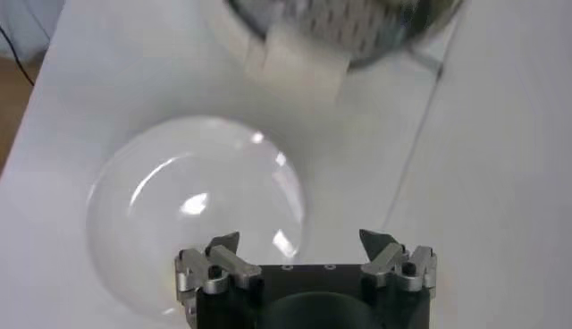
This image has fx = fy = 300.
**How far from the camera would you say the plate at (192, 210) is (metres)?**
0.446 metres.

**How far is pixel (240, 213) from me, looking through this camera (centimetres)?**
47.2 centimetres.

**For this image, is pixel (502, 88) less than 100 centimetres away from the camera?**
Yes.

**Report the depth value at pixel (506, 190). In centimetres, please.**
67.2 centimetres.

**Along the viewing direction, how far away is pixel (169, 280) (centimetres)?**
44.4 centimetres.

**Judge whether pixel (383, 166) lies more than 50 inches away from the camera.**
No.

